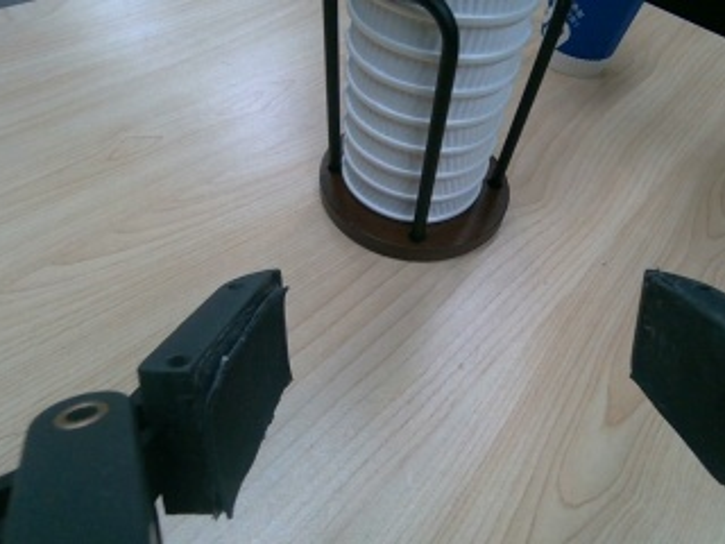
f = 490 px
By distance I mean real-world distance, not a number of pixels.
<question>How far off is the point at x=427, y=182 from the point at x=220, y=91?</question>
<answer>About 18.3 cm, straight-line.</answer>
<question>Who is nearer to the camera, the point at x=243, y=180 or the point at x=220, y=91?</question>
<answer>Pretty sure it's the point at x=243, y=180.</answer>
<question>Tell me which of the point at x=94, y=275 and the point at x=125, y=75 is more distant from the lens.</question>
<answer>The point at x=125, y=75.</answer>
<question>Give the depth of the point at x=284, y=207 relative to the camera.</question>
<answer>Somewhere near 27.0 cm.</answer>
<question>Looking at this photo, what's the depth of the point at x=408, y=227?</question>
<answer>About 25.2 cm.</answer>
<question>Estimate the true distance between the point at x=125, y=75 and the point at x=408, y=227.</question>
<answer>I get 22.0 cm.</answer>
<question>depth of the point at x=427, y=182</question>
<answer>Around 21.6 cm.</answer>
